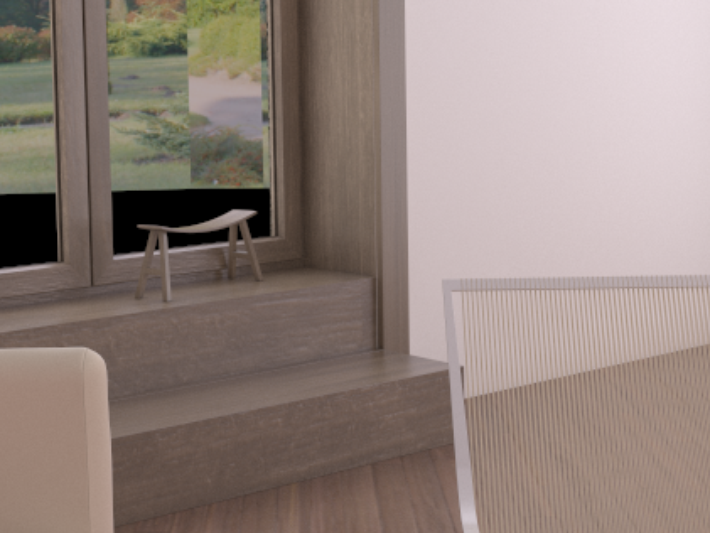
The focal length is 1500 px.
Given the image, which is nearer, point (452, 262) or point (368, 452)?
point (368, 452)

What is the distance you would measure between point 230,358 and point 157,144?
75 cm

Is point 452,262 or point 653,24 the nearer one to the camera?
point 452,262

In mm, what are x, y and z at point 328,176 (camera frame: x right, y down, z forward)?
(-95, -313, 5178)

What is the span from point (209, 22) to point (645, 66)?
1875 millimetres

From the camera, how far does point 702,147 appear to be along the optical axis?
6203 millimetres

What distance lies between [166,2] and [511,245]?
5.14 feet

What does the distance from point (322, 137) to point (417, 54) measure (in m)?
0.43

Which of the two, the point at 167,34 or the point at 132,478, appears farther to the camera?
the point at 167,34

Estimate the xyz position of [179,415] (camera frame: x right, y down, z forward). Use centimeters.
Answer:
(-49, 41, 415)

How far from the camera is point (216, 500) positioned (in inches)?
164

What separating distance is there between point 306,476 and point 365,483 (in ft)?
0.57

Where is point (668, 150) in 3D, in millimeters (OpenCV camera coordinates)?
(1240, -463, 6056)

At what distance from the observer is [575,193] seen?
18.7 feet

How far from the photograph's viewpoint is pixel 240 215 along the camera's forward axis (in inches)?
195

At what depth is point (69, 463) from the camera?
2445mm

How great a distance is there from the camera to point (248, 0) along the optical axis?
504 cm

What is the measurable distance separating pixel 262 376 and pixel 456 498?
2.53 feet

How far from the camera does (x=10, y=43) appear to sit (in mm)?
4442

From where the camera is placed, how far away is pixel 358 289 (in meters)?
5.00

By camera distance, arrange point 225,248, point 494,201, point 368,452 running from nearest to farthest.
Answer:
point 368,452 → point 225,248 → point 494,201

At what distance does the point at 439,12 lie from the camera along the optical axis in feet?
16.8

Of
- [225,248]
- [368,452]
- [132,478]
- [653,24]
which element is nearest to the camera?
[132,478]
